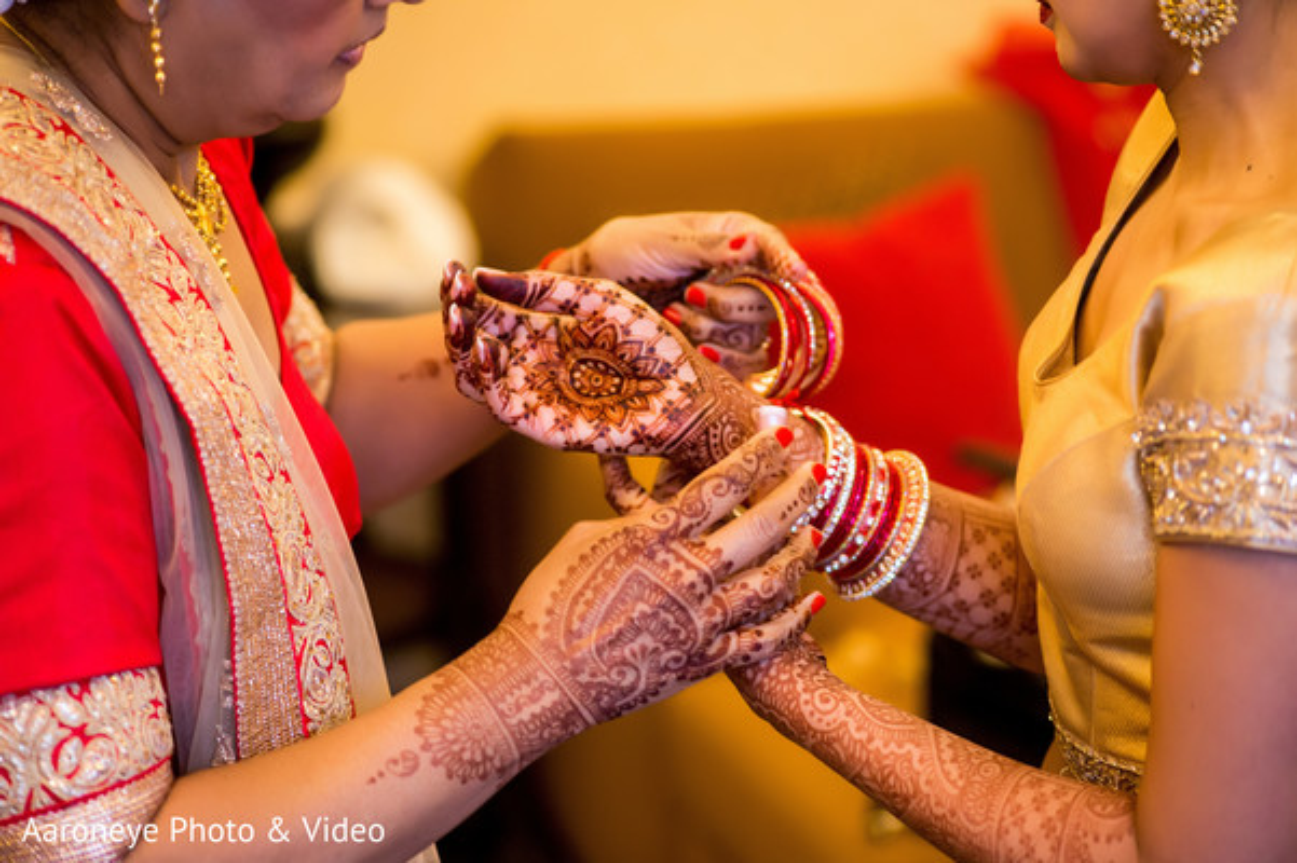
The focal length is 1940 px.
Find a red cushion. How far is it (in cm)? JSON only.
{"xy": [922, 329], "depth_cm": 237.5}
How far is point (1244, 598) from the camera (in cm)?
122.4
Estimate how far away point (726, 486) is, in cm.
137.5
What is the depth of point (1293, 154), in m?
1.305
